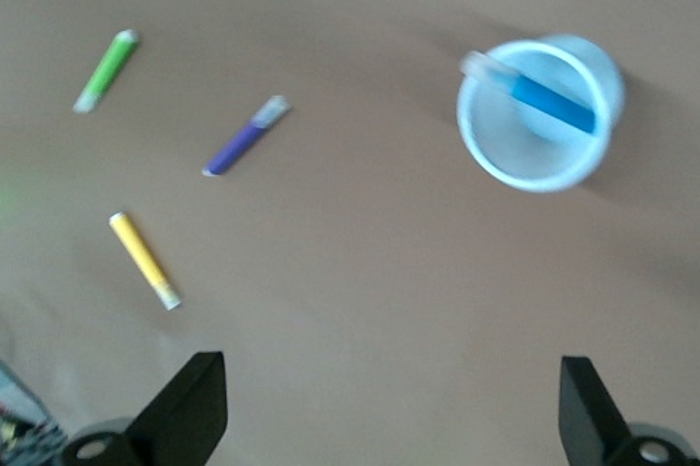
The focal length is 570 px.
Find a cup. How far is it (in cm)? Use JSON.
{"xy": [537, 147], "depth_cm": 41.4}
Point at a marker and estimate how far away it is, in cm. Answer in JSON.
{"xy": [553, 102], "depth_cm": 36.4}
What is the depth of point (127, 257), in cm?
70.1
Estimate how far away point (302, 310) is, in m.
0.600
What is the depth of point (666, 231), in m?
0.417
